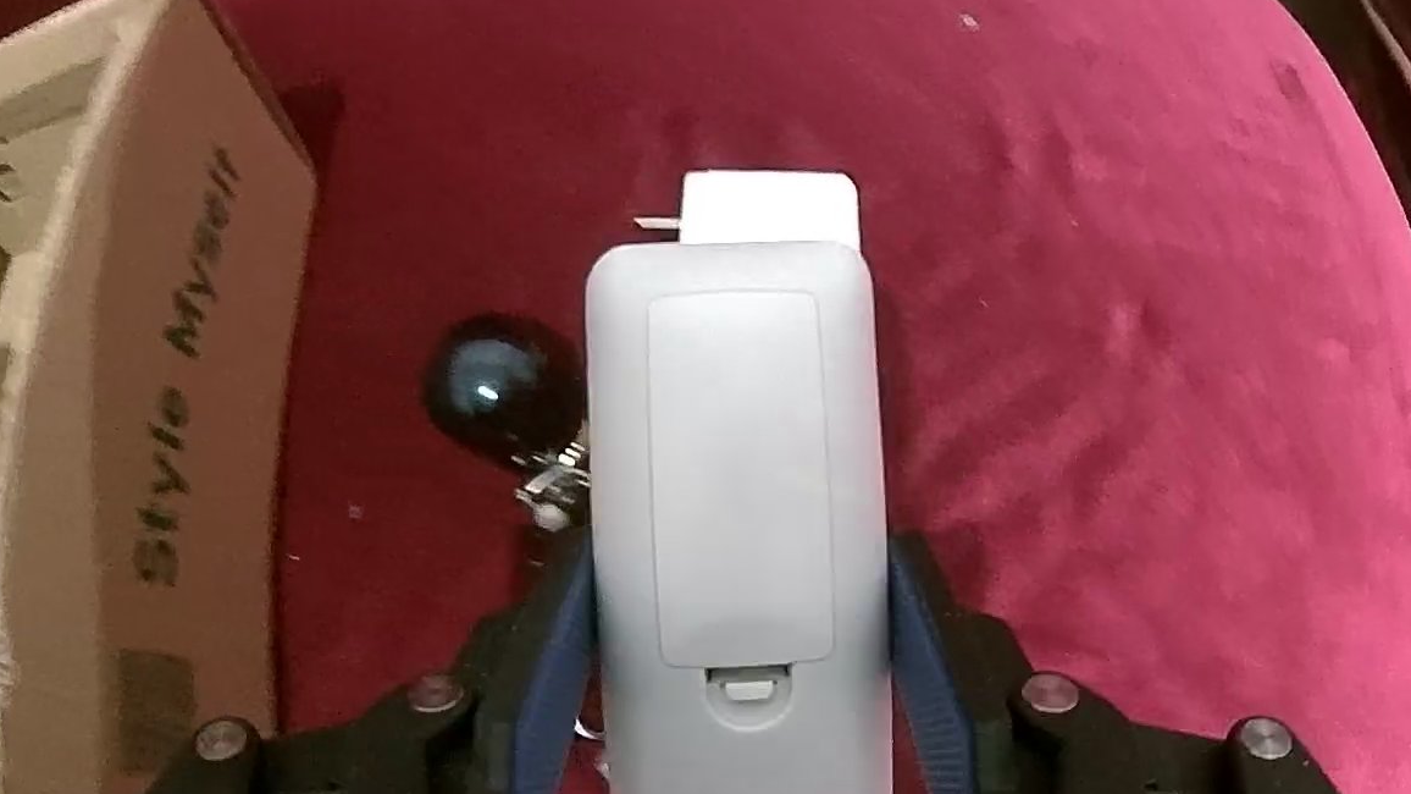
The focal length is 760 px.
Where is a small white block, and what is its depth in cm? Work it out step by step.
Position in the image: (772, 205)
Opposite edges: (682, 205), (859, 212)
Size in the image = √((859 - 682)² + (212 - 205)²) = 177 px
Actual size ≈ 5.1 cm
Depth = focal length × actual size / size in the image = 760 × 5.1 / 177 = 21.9 cm
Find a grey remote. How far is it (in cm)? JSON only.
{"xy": [741, 547], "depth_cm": 10.4}
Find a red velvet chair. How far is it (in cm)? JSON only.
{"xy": [1064, 264], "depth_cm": 24.1}
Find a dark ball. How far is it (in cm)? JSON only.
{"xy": [497, 392], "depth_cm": 18.4}
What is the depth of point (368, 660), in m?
0.192
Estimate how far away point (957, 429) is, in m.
0.221
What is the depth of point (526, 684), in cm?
7.9
